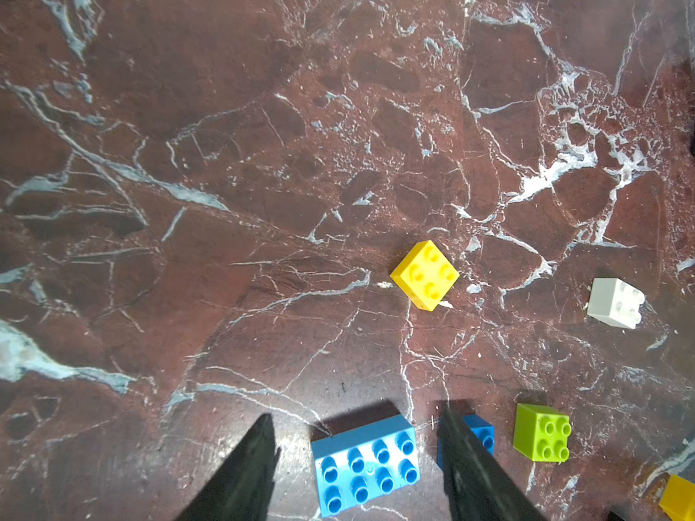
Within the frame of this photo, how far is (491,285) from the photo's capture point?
226 millimetres

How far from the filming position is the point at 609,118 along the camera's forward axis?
26.8 centimetres

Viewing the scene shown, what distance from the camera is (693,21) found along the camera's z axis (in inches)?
12.04

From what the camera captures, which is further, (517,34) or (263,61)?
(517,34)

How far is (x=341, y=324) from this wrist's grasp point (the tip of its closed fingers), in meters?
0.10

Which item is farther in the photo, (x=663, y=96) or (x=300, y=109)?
(x=663, y=96)

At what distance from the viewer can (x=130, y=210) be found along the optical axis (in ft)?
0.55

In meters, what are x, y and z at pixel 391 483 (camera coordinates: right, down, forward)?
(0.027, 0.126, 0.175)

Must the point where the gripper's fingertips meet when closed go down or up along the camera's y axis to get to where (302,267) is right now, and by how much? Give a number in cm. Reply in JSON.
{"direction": "up", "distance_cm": 4.6}

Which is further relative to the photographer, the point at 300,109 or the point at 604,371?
the point at 604,371

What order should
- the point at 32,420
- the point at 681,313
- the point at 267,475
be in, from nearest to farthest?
the point at 267,475
the point at 32,420
the point at 681,313

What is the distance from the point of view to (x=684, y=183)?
0.955 ft

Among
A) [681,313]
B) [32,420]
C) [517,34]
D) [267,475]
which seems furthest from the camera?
[681,313]

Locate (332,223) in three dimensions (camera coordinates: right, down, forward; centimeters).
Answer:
(-1.0, -2.3, 19.5)

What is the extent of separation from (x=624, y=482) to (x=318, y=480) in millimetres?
288

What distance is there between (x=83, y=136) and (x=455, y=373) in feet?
0.88

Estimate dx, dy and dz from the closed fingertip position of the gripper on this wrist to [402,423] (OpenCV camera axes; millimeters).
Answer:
(33, 50, 94)

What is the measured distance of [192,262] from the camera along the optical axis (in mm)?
173

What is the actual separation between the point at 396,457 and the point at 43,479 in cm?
18.5

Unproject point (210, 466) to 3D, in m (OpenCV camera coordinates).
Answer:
(-0.079, 0.111, 0.171)

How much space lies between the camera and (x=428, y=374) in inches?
8.21

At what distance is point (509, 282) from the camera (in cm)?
23.0

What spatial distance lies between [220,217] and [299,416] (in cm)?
12.5

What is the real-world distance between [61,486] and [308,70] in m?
0.26

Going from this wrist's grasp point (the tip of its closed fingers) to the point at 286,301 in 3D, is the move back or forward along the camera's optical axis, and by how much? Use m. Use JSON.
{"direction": "forward", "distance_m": 0.090}

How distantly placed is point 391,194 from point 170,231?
0.462ft

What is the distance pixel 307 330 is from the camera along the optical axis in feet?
0.62
